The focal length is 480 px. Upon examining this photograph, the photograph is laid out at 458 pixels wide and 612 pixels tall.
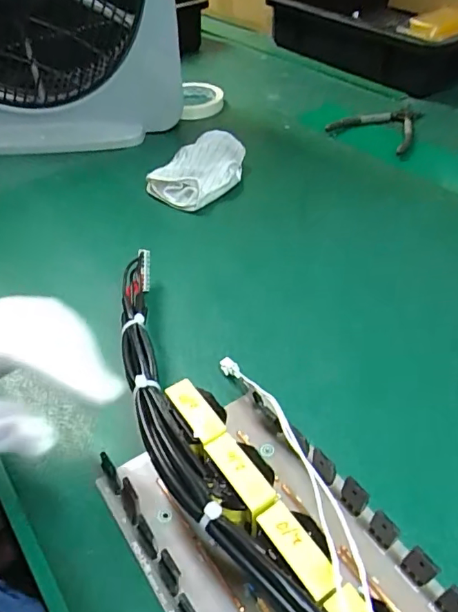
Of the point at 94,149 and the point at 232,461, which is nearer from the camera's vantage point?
the point at 232,461

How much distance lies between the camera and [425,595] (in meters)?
0.255

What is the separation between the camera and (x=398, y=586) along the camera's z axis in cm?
25.9

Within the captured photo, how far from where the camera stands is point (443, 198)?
0.551 m

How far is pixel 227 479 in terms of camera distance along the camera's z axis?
0.816 ft

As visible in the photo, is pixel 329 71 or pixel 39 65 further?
pixel 329 71

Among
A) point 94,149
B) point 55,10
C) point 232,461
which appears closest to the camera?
point 232,461

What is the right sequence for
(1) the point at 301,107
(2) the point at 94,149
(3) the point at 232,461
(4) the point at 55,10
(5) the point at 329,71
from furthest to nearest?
(5) the point at 329,71 → (1) the point at 301,107 → (2) the point at 94,149 → (4) the point at 55,10 → (3) the point at 232,461

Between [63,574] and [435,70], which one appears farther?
[435,70]

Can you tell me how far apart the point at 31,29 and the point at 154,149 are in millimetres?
185

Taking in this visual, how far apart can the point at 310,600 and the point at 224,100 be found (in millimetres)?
680

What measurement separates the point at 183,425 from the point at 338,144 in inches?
18.82

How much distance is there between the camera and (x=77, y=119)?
0.631 metres

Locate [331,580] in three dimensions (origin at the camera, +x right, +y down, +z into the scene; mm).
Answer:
(46, 122, 212)

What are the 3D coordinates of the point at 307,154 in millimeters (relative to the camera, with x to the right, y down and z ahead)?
(96, -185, 614)

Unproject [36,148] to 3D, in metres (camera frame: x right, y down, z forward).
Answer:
(-0.249, -0.202, 0.628)

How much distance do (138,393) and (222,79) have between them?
0.650 metres

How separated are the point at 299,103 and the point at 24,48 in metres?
0.375

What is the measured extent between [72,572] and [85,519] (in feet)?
0.099

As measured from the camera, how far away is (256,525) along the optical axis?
0.757ft

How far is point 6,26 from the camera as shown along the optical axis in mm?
558

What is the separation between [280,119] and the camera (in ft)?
2.276

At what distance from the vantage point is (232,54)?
34.96 inches
